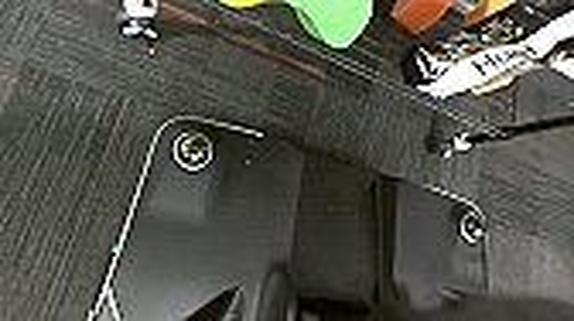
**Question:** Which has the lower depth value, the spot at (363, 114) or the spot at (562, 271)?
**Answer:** spot at (363, 114)

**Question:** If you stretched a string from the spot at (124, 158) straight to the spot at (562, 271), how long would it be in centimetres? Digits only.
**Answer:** 147.9

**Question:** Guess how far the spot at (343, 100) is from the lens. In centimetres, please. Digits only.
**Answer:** 87.5

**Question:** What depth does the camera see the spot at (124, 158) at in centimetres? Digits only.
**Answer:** 66.2

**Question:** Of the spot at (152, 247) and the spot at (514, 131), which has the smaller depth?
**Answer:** spot at (152, 247)

